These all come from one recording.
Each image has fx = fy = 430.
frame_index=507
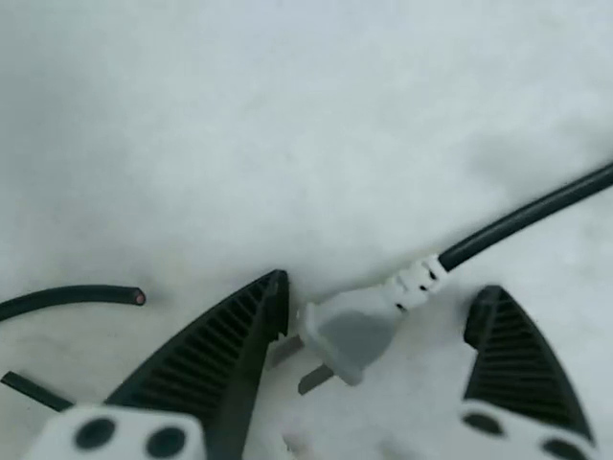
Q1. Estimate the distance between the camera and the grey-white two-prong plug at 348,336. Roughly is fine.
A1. 12 centimetres, roughly.

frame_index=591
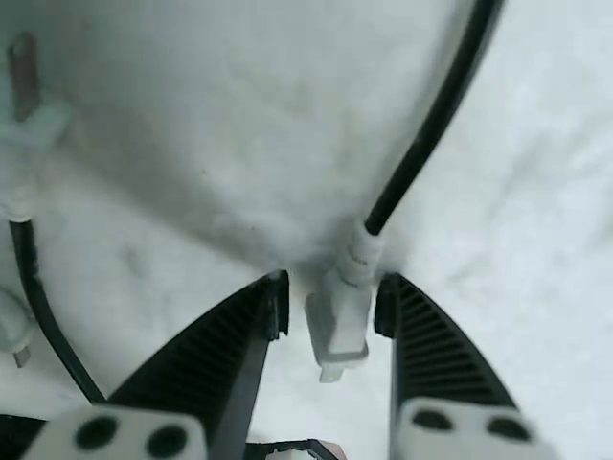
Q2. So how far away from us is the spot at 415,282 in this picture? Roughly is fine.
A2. Roughly 11 centimetres.

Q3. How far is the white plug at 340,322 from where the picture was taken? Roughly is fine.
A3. Maybe 11 centimetres.

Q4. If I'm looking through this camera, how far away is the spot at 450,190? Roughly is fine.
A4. 9 centimetres.

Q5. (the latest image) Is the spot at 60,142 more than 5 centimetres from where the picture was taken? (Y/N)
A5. Y

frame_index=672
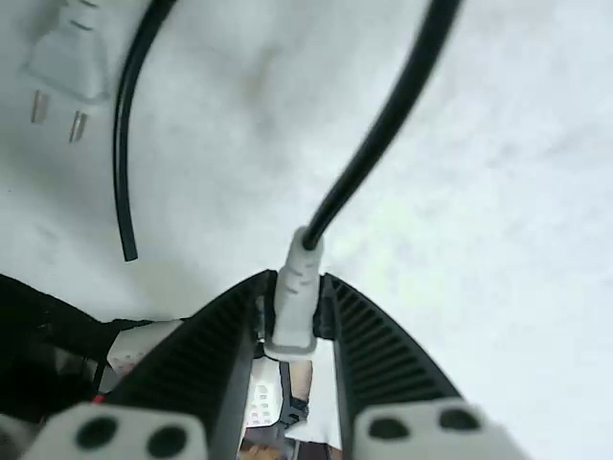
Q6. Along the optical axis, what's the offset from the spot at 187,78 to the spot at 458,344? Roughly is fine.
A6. The gap is 7 centimetres.

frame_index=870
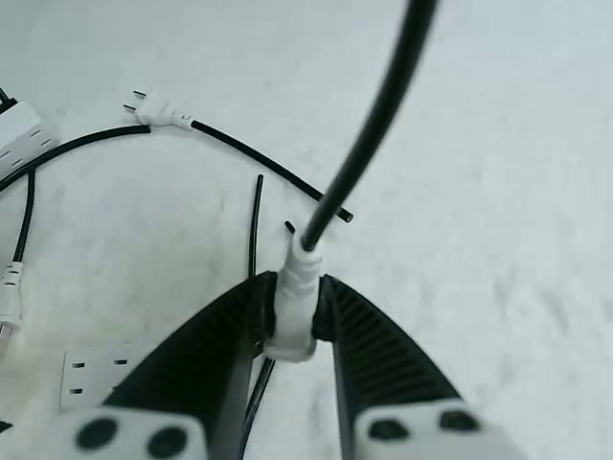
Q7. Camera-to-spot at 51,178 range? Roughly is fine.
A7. That's 29 centimetres.

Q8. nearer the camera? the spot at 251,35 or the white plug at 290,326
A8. That would be the white plug at 290,326.

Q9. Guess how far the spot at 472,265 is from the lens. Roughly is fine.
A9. The depth is 23 centimetres.

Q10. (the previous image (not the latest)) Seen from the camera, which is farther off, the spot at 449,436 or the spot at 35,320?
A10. My answer is the spot at 35,320.

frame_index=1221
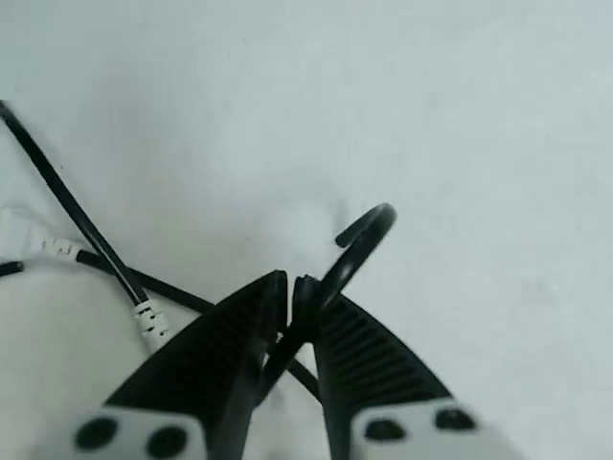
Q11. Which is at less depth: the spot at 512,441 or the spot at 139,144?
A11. The spot at 512,441 is closest.

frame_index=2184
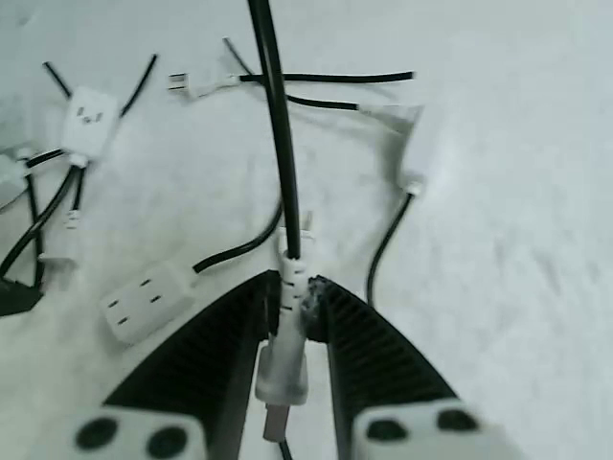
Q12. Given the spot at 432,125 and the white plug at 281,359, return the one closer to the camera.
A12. the white plug at 281,359

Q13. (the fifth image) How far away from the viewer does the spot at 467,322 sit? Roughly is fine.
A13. I'd estimate 16 centimetres.

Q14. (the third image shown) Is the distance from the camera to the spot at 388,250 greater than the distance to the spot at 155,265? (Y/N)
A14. N

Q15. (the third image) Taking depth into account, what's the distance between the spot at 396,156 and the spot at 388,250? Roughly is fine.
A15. It comes to 4 centimetres.

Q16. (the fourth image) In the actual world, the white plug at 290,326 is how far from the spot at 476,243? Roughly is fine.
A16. Close to 14 centimetres.

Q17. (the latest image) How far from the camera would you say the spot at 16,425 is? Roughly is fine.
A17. Around 25 centimetres.

